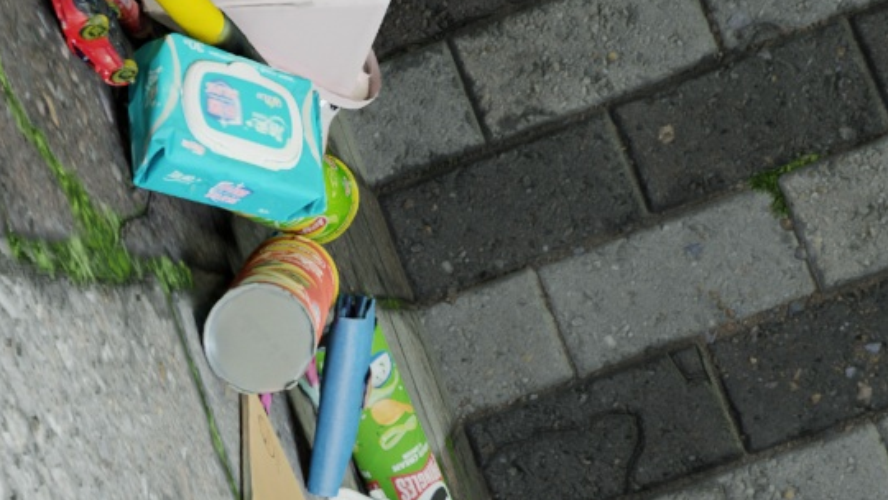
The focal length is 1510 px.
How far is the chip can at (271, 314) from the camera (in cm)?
100.1
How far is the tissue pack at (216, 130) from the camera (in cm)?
91.9
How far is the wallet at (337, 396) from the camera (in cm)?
110.0
